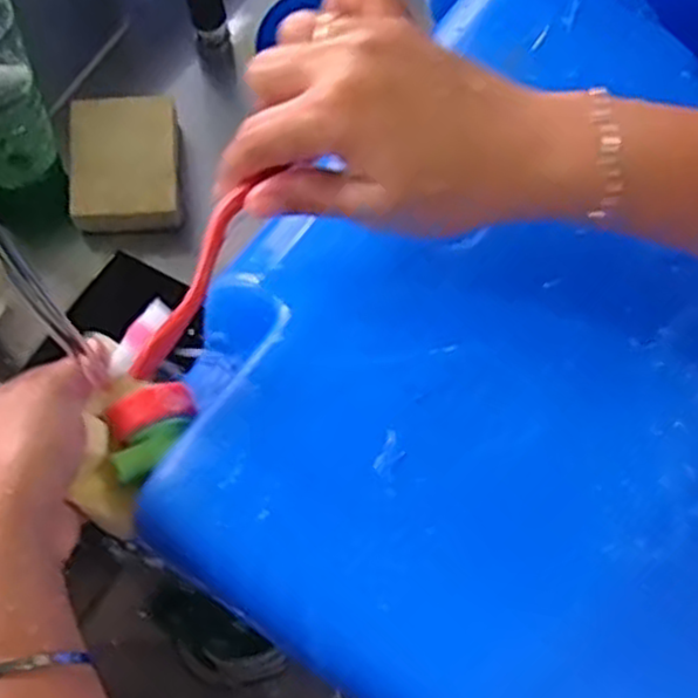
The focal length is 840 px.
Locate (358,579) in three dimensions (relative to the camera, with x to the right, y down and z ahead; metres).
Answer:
(0.004, 0.095, 0.338)

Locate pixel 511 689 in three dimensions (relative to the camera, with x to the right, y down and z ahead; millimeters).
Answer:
(65, 136, 322)

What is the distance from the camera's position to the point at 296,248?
41.1 centimetres

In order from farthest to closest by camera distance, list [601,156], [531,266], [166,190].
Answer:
[166,190] > [531,266] > [601,156]

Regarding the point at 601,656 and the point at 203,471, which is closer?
the point at 601,656

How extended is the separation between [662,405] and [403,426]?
11.4cm

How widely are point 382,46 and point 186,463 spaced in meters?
0.186

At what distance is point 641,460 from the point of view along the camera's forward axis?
14.00 inches

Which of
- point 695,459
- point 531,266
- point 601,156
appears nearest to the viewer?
point 601,156

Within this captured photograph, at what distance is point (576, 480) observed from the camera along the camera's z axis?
1.158ft

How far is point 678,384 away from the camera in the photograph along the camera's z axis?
0.369 metres

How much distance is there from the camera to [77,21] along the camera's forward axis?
2.249ft

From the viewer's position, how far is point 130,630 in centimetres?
79.3

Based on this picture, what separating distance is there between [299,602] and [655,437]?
16.9 centimetres

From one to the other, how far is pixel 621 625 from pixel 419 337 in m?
0.149

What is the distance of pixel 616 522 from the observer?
34.4 centimetres

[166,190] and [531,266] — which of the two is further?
[166,190]

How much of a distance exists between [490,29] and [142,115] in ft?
0.958

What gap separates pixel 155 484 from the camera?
1.201 feet

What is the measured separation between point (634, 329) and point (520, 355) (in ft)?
0.178

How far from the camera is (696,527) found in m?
0.344

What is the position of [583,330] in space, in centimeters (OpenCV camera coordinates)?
(10.6, -0.8, 38.1)

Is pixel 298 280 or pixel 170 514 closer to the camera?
pixel 170 514
